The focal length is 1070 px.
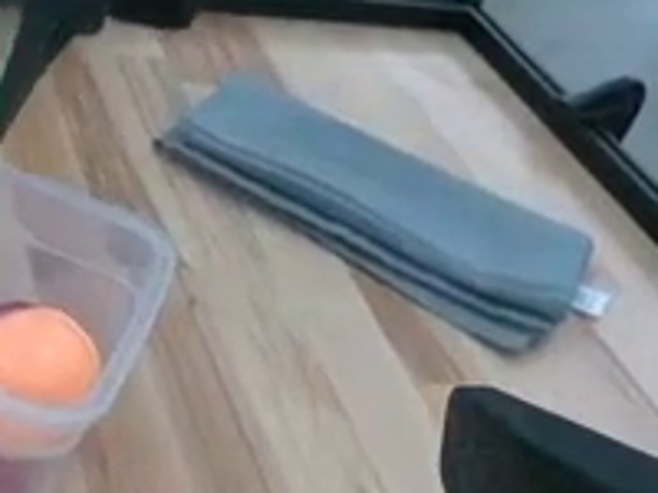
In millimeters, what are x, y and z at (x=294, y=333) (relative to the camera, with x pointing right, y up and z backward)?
(-19, -43, -538)

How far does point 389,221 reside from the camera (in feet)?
2.016

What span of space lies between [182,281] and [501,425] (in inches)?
17.63

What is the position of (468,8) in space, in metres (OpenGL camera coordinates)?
(0.104, 0.190, -0.903)

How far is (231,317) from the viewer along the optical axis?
0.530 metres

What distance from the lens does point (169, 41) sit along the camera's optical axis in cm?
74.0

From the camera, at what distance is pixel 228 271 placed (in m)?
0.560

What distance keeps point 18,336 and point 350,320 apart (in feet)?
0.776

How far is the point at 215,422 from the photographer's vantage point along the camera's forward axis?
47.2 centimetres

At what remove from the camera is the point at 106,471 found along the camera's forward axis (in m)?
0.428

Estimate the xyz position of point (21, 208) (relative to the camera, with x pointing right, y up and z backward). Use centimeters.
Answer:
(-12.8, 1.6, -43.2)

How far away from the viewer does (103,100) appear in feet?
2.130

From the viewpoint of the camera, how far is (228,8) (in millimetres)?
806

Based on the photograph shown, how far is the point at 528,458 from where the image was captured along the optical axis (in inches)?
3.80
